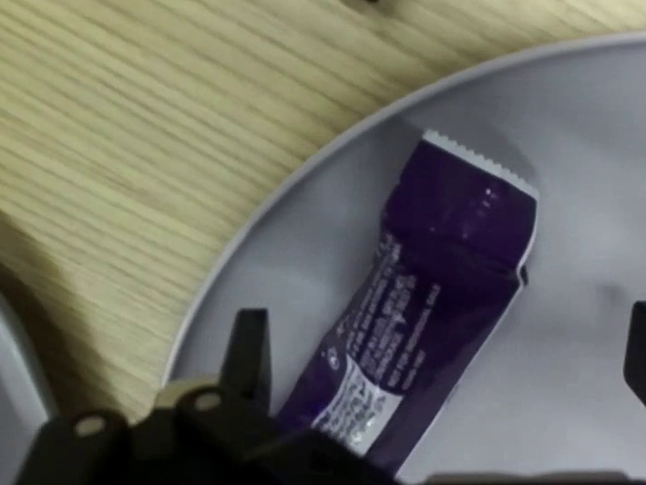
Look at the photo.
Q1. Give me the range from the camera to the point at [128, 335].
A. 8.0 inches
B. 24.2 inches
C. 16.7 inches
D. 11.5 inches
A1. A

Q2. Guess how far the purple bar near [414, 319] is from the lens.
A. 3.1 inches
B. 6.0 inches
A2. B

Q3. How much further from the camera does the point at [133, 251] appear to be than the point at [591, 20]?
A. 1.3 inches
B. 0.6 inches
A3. A

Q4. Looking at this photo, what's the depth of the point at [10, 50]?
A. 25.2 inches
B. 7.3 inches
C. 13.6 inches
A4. B

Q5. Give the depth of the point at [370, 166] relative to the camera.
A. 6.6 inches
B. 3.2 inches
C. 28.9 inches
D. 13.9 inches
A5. A

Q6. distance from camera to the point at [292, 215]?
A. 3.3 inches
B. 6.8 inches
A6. B

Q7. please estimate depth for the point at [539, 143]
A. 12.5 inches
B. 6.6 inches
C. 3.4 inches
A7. B

